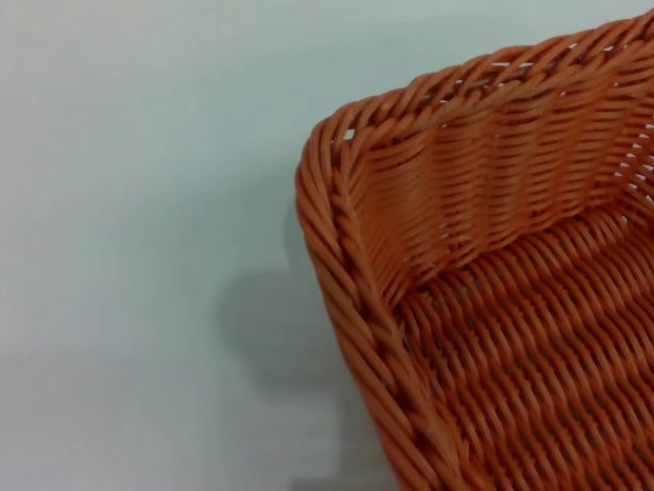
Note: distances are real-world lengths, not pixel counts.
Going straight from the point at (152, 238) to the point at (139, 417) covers 9 centimetres.
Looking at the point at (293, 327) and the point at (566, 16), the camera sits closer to the point at (293, 327).
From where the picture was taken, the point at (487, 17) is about 38 centimetres away.
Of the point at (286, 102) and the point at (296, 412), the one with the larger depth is the point at (286, 102).
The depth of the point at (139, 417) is 29 centimetres.
